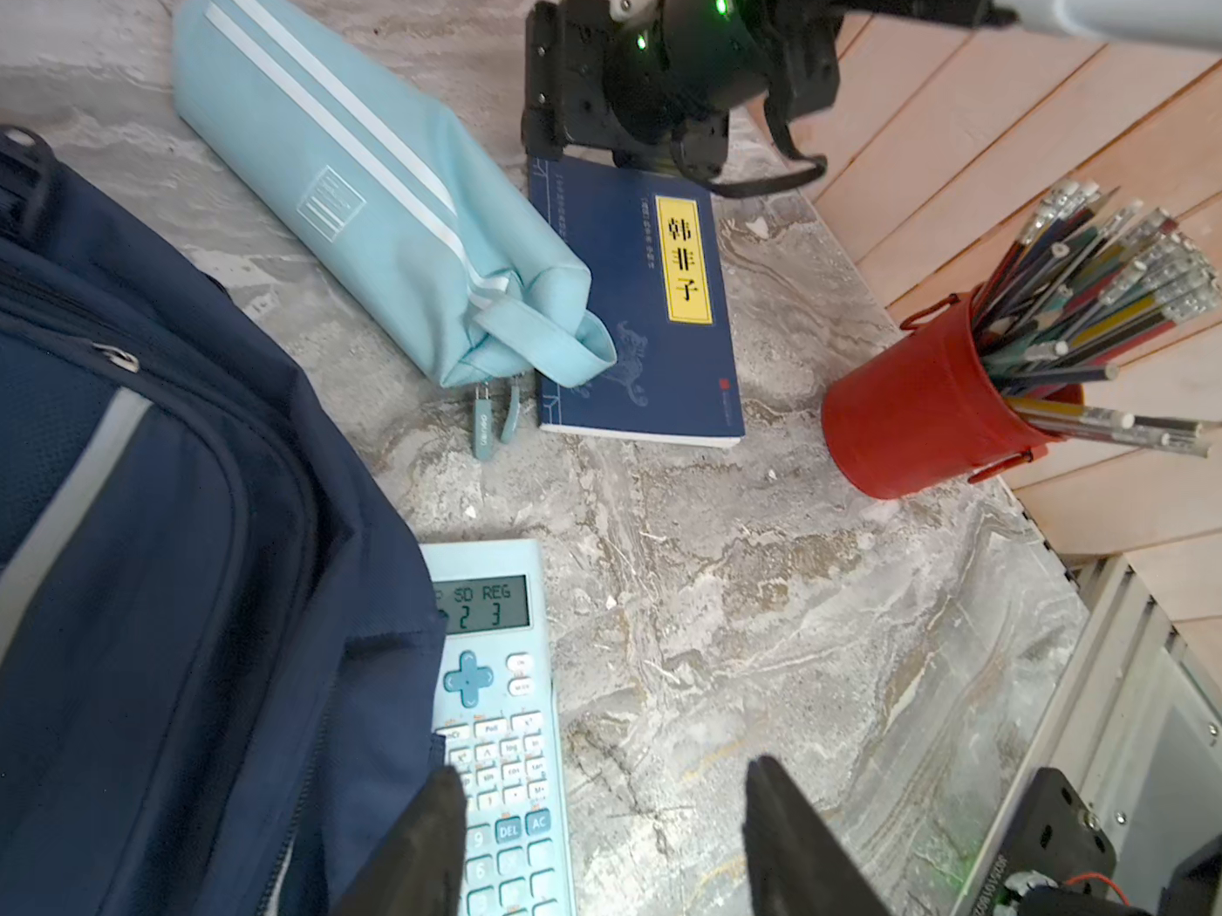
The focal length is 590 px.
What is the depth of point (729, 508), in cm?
36.3
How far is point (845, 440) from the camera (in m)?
0.40
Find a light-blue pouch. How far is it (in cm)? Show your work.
Position in the image: (365, 180)
Endpoints: (320, 260), (463, 125)
Size in pixels = sqrt((463 - 320)^2 + (260 - 125)^2) = 197 px
Actual size: about 9.5 cm
Depth = focal length * actual size / size in pixels = 590 * 9.5 / 197 = 28.5 cm
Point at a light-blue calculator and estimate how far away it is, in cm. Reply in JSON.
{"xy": [500, 714], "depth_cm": 25.9}
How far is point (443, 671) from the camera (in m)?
0.26
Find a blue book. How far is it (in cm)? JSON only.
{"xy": [645, 306], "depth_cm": 37.5}
